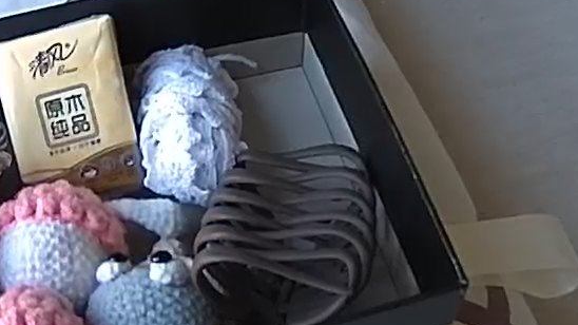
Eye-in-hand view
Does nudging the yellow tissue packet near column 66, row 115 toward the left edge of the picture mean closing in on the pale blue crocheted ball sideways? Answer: no
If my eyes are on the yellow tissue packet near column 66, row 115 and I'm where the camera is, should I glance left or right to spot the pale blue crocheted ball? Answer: right
